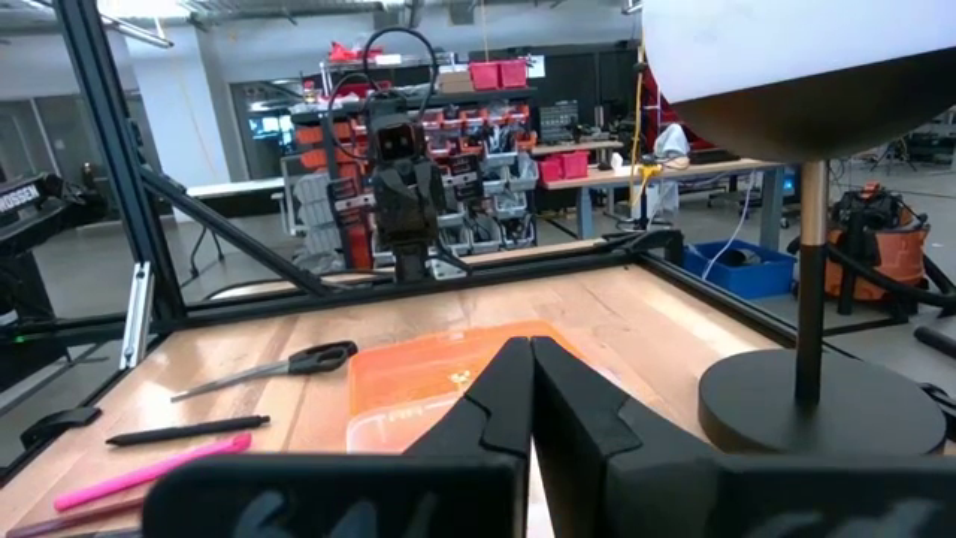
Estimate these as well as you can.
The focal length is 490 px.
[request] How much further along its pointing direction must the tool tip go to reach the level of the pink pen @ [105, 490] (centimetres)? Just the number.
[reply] 19.4
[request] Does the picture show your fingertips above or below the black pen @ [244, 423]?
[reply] above
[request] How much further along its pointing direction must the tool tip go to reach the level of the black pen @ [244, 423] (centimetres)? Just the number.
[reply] 27.2
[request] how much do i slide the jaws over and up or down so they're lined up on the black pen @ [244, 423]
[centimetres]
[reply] 23.1 left; 23.4 down
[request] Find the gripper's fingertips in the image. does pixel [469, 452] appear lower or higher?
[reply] lower
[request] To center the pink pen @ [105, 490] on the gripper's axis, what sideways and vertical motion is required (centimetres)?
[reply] 30.5 left; 23.7 down
